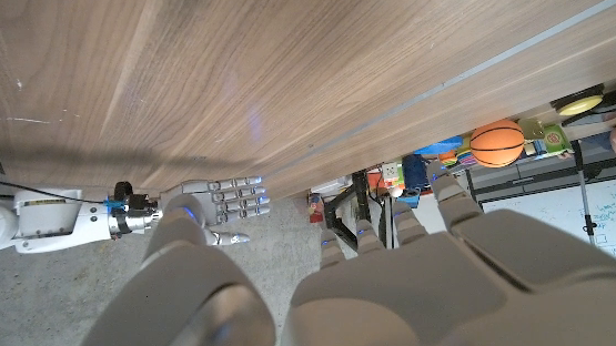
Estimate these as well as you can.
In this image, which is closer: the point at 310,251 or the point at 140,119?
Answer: The point at 140,119.
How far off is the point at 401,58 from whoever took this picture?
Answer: ~304mm.
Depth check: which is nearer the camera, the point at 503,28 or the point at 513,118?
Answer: The point at 503,28.
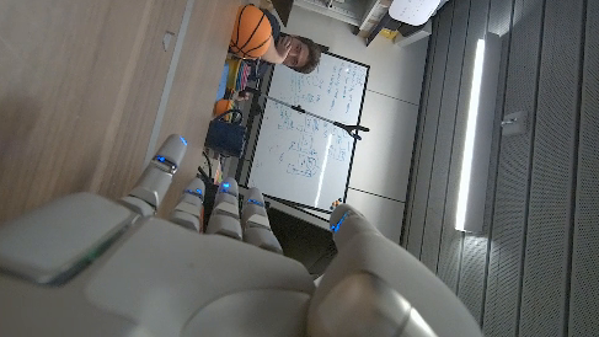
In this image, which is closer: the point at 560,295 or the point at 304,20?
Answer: The point at 560,295.
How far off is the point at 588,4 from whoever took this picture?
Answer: ~1416mm.
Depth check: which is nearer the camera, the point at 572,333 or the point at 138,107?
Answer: The point at 138,107.
